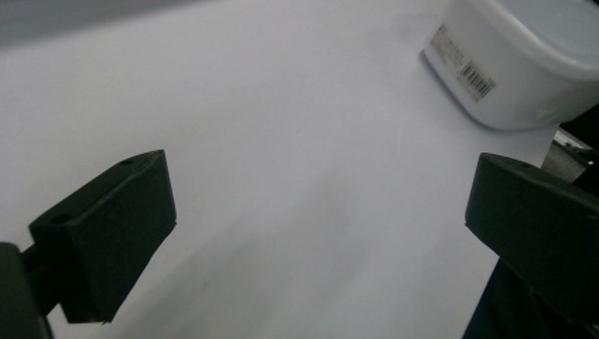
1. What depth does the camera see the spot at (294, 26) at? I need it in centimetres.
The spot at (294, 26) sits about 24.0 centimetres away.
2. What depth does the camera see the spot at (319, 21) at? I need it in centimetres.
The spot at (319, 21) sits about 25.4 centimetres away.
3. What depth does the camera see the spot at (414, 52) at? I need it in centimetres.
The spot at (414, 52) sits about 27.2 centimetres away.
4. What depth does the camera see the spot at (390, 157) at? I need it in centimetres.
The spot at (390, 157) sits about 19.3 centimetres away.
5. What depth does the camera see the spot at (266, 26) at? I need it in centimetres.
The spot at (266, 26) sits about 23.0 centimetres away.
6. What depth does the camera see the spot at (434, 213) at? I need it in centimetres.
The spot at (434, 213) sits about 17.7 centimetres away.
